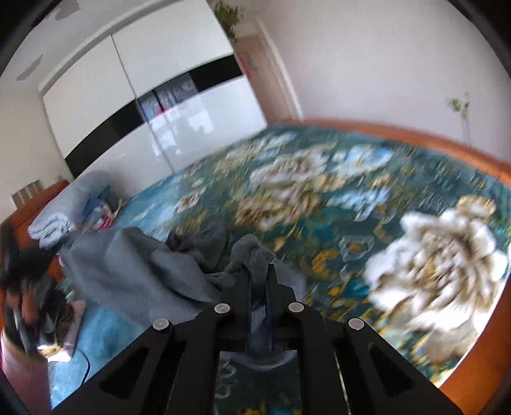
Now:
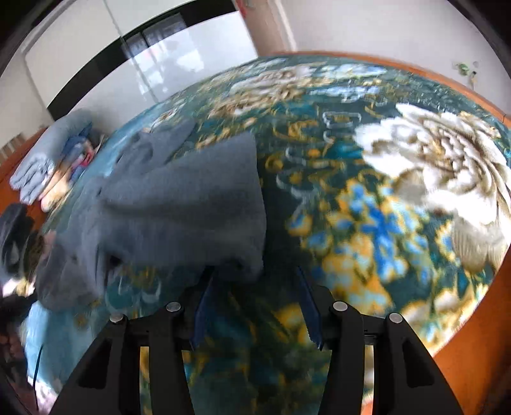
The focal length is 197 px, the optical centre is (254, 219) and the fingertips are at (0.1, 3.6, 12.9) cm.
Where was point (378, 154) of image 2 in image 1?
[381, 290]
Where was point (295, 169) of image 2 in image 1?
[321, 308]
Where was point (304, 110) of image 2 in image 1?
[324, 234]
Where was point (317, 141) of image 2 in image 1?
[336, 278]
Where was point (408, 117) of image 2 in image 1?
[411, 233]
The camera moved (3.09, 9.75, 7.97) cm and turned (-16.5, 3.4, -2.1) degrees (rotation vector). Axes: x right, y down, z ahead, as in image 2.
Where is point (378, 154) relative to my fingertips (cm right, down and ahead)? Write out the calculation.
Match in image 1: (381, 290)
Lens distortion: too large to triangulate
Depth ≈ 15.5 cm
Right of the camera ≈ 12.1 cm
Down from the camera ≈ -6.3 cm
From the fingertips = (right, down, depth) - fingertips = (12.1, -6.3, 15.5) - (0.1, 3.6, 12.9) = (12.0, -9.9, 2.6) cm
Between the fingers? no
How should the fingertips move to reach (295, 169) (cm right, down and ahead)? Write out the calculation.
Match in image 1: (321, 308)
Lens distortion: too large to triangulate
Depth ≈ 18.0 cm
Right of the camera ≈ 3.9 cm
Down from the camera ≈ -4.7 cm
From the fingertips = (right, down, depth) - fingertips = (3.9, -4.7, 18.0) - (0.1, 3.6, 12.9) = (3.8, -8.3, 5.1) cm
Between the fingers? no
